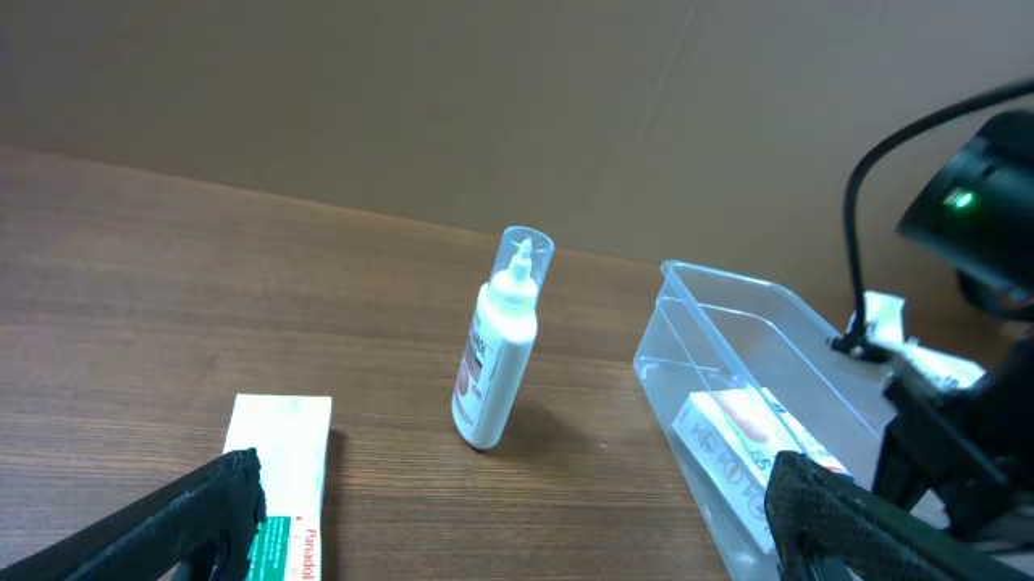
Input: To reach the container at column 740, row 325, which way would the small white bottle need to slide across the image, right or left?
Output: Right
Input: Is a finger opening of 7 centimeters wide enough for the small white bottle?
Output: Yes
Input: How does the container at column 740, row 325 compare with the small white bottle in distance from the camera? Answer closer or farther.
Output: Farther
